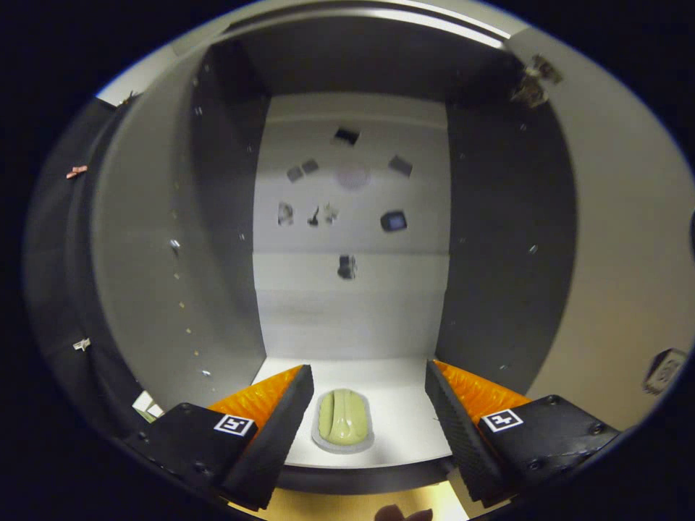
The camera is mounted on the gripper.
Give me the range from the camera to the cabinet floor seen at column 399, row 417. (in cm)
23.3cm
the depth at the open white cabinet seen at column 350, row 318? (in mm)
379mm
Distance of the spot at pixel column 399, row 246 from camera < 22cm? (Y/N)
N
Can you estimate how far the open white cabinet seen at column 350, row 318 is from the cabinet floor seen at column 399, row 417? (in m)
0.198m
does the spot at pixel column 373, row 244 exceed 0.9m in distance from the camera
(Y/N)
N
